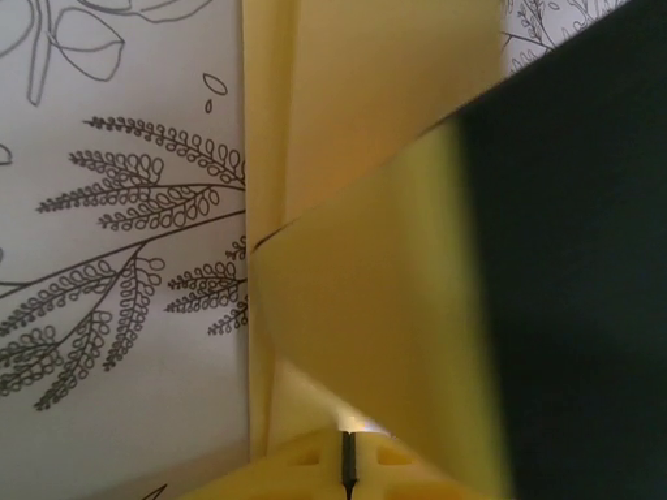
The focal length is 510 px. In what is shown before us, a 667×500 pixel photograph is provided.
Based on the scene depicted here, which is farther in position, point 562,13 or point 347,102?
point 562,13

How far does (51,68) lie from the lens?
69 millimetres

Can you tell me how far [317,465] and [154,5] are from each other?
7.4 centimetres

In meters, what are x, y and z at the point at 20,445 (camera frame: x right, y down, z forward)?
(-0.040, 0.025, 0.064)

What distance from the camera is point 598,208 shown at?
0.127ft

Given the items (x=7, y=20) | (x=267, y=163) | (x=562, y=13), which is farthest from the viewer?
(x=562, y=13)

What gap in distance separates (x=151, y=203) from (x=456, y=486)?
60mm

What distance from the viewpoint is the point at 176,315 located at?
7.8 centimetres

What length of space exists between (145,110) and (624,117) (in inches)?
2.52

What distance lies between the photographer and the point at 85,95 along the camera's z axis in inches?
2.81

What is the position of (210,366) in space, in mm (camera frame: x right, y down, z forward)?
(-20, 19, 81)

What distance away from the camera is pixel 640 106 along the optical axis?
38 millimetres

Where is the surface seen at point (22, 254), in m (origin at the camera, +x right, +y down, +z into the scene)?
(-0.040, 0.001, 0.065)

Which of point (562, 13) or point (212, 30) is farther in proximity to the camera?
point (562, 13)

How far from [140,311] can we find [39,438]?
2.1cm

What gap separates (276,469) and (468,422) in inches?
1.57

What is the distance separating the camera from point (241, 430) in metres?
0.084

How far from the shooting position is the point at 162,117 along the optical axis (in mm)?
78

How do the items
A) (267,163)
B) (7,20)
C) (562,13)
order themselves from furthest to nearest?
(562,13)
(267,163)
(7,20)

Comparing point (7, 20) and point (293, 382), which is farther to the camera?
point (293, 382)

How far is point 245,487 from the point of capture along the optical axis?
7.0 centimetres

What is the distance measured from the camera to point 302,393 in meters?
0.091

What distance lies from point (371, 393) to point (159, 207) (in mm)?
44
